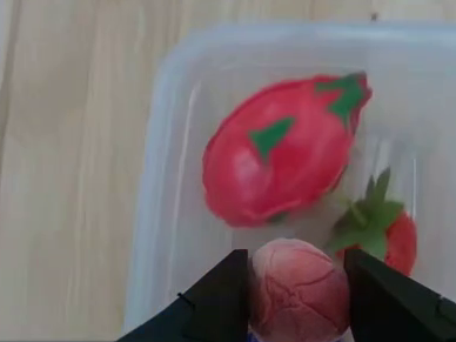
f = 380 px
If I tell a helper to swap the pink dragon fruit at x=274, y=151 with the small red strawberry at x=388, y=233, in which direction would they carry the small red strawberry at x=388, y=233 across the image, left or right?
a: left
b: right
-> a
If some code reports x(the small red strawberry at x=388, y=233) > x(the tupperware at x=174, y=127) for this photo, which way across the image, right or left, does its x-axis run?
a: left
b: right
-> b
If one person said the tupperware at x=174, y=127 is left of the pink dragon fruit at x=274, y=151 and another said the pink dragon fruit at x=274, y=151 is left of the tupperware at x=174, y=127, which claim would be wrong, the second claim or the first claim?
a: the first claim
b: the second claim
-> b
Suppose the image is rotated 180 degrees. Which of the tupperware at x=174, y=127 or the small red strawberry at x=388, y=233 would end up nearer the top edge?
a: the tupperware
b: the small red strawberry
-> b
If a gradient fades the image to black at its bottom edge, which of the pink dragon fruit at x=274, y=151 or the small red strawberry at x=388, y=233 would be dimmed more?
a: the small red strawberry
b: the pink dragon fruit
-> a
